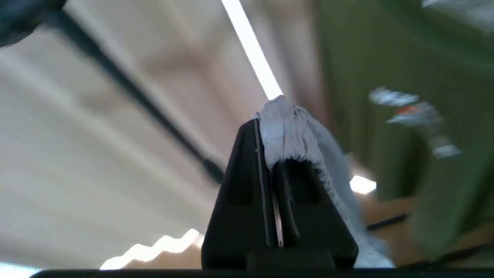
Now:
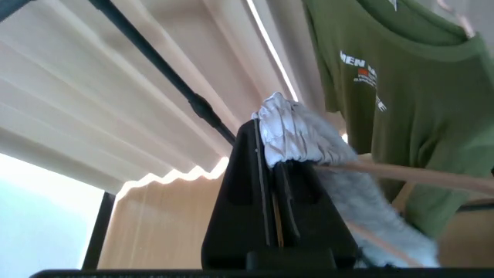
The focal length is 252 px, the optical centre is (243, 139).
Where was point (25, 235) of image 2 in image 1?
out of view
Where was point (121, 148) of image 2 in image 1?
[101, 224]
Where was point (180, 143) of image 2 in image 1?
[172, 208]
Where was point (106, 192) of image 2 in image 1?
hidden
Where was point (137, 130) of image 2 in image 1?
[122, 201]
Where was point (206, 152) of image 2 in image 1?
[202, 214]
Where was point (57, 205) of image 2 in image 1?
out of view
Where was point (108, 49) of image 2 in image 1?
[87, 114]
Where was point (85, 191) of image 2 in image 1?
out of view
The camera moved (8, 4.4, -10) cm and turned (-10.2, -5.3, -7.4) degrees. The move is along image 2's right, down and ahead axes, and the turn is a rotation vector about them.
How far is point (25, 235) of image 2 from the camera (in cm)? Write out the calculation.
In image 1: out of view, so can't triangulate
Estimated depth ≈ 128.9 cm
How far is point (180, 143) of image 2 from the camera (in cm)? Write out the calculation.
In image 1: (172, 208)
Lens distortion: small
Corrected for the turn = (172, 208) rotated by (10.2, 5.3, 7.4) degrees = (193, 153)
Disparity in x = 193 - 180 = 13 px
Pixels from centre = 193 - 243 = -50 px
Depth = (focal length * move right - pixels from centre * move ahead) / disparity = (252 * 8 - (-50) * (-10)) / 13 = (2016 - 500) / 13 = 1516 / 13 = 116.6 cm
